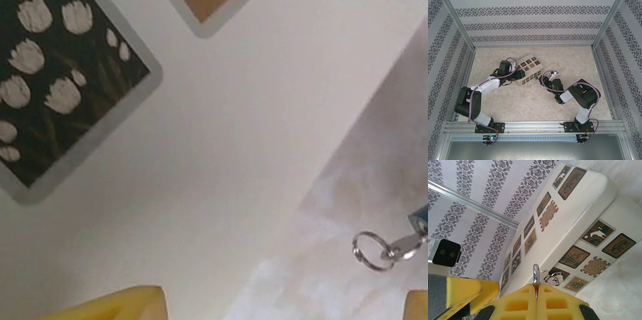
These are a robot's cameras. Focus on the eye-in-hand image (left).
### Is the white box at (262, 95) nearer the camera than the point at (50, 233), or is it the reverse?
the point at (50, 233)

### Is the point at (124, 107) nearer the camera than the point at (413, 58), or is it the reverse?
the point at (124, 107)

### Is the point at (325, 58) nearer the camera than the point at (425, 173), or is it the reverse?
the point at (325, 58)

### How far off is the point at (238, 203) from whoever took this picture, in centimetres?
12.9 cm

